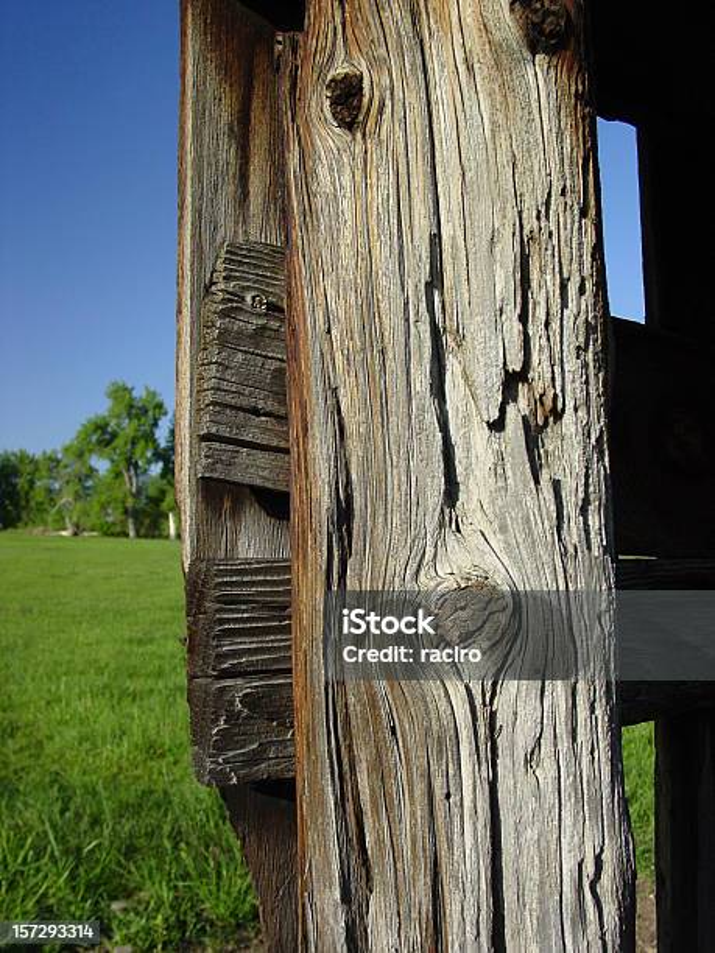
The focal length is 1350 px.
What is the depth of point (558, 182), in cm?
71.2
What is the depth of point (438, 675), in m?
0.700
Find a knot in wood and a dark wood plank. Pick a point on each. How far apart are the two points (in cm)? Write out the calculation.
Knot in wood: pixel (345, 97), depth ≈ 73.4 cm
Dark wood plank: pixel (243, 349), depth ≈ 80.6 cm
Gap across the image ≈ 14.4 cm
Depth gap = 80.6 - 73.4 = 7.2 cm
Distance = √(gap across the image² + depth gap²) = √(14.4² + 7.2²) = 16.1 cm
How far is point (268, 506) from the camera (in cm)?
82.2
